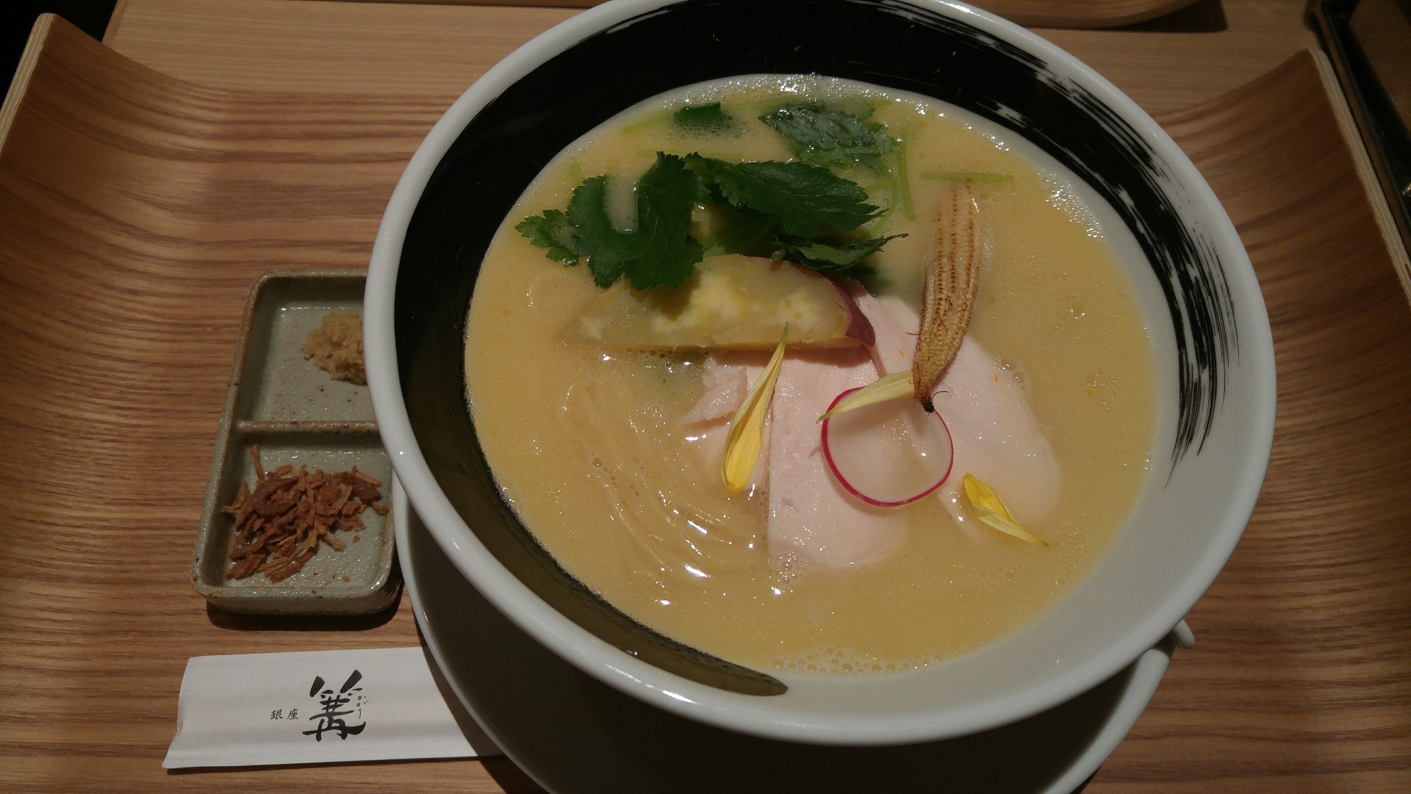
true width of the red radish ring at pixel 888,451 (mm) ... 28
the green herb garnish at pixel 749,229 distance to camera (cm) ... 21.4
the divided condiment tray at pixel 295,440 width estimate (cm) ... 4.5
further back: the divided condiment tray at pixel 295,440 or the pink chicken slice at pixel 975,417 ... divided condiment tray
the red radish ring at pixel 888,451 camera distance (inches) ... 8.0
